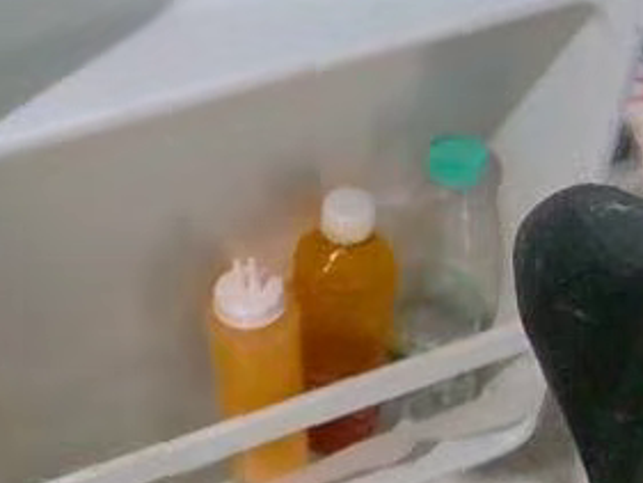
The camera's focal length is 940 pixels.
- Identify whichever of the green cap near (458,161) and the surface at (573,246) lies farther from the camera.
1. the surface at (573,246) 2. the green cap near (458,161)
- 2.
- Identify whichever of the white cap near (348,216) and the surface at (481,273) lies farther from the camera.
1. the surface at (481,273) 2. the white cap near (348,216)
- 1.
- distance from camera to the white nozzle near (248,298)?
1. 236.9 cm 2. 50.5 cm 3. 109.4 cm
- 2.
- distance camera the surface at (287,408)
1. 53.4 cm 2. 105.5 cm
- 1.
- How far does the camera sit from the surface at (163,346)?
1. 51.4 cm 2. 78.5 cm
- 1.
